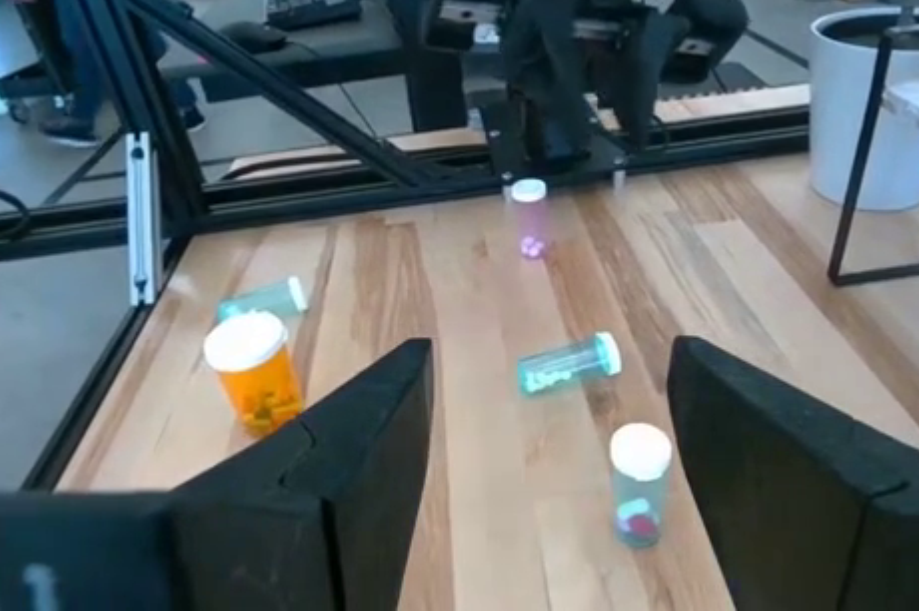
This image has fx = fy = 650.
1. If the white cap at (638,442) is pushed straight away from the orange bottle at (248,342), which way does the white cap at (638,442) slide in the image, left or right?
Right
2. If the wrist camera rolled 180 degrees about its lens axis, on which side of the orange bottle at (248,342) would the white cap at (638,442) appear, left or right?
Left
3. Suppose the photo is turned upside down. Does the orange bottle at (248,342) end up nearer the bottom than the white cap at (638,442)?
Yes
